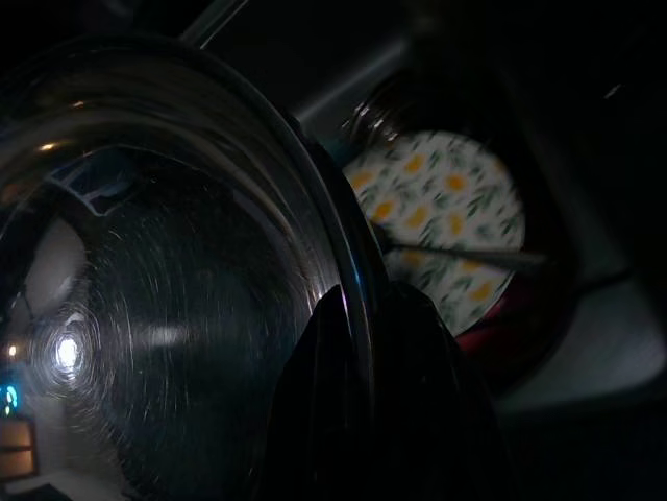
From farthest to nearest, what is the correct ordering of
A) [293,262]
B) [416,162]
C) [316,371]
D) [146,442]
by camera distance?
[416,162] > [146,442] > [293,262] > [316,371]

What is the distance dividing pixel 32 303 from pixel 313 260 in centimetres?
12.7

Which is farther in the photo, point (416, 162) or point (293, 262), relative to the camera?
point (416, 162)

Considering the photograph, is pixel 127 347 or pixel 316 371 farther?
pixel 127 347

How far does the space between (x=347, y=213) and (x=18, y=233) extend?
15.2 cm

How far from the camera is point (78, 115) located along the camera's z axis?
0.477 ft

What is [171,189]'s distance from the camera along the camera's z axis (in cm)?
14.3

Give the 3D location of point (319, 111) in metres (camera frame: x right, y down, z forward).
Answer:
(-0.022, -0.175, 0.556)

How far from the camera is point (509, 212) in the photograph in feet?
1.074

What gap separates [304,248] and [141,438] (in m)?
0.095

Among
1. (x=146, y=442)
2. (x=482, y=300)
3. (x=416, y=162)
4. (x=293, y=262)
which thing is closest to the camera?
(x=293, y=262)

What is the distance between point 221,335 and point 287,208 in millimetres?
48

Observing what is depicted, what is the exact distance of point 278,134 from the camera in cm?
9.0

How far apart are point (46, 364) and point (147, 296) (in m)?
0.056

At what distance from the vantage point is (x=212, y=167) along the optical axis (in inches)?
5.27

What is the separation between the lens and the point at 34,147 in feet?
0.511

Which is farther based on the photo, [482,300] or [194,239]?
[482,300]

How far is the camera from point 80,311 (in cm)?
16.1

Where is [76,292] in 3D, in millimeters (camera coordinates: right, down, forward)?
(-99, 18, 163)

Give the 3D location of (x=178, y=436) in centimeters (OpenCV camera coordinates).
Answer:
(-5.2, 6.3, 14.0)

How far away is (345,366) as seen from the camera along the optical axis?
0.260 feet

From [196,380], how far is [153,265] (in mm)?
42

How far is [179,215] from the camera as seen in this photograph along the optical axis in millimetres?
141
